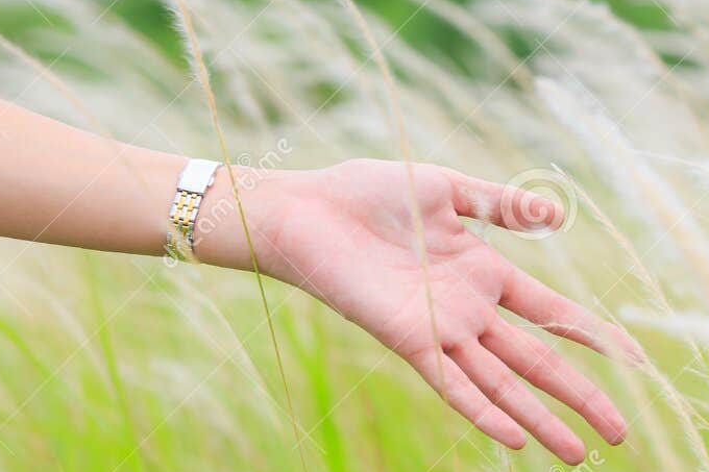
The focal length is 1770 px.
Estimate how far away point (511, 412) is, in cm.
80.3
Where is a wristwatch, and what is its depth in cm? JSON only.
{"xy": [188, 206], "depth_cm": 84.6}
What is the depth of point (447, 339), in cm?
80.5
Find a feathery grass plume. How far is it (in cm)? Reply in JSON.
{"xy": [703, 273], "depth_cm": 75.7}
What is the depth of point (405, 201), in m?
0.845
